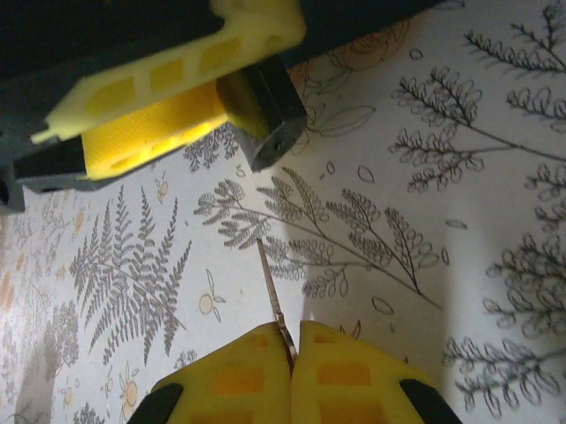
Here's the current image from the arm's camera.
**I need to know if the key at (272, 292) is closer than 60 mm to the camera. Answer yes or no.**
No.

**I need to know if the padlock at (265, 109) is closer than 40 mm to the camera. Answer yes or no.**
No.

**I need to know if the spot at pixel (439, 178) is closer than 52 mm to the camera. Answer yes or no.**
No.

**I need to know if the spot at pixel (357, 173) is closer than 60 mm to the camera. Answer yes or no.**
No.

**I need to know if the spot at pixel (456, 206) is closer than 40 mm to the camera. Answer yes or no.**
No.

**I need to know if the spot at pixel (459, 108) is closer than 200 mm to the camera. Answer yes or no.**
Yes.

